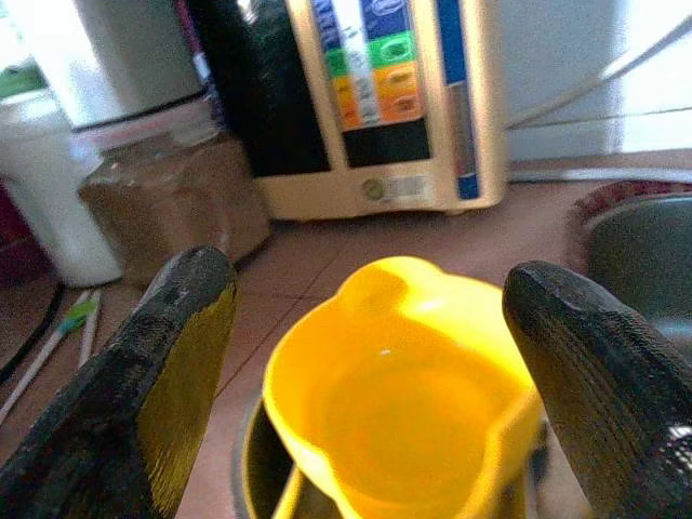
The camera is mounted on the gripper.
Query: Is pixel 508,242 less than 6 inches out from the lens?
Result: No
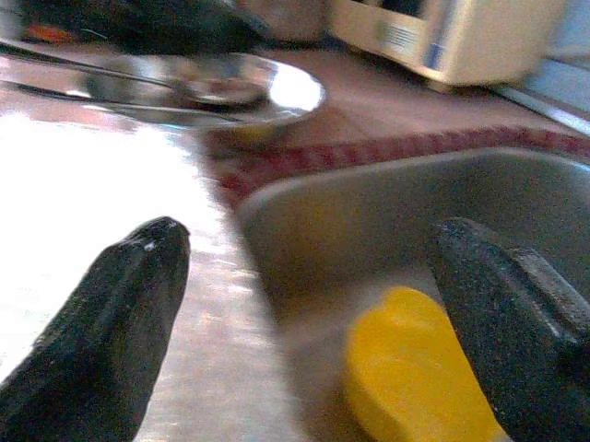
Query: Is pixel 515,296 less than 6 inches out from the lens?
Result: Yes
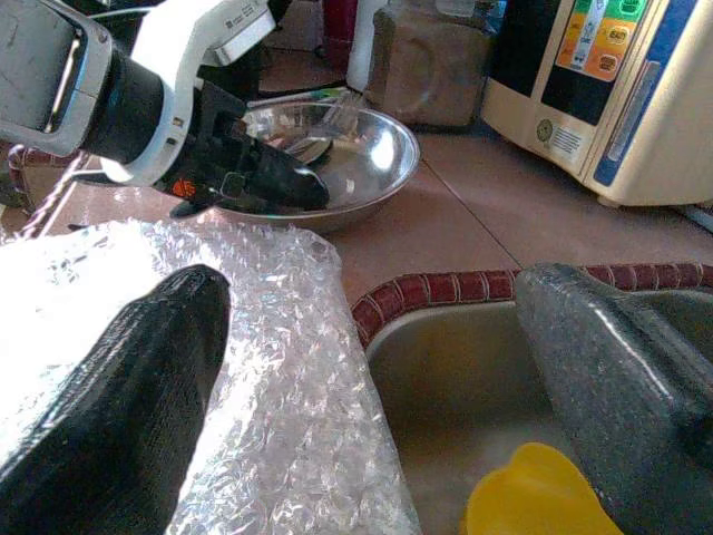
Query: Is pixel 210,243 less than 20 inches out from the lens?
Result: Yes
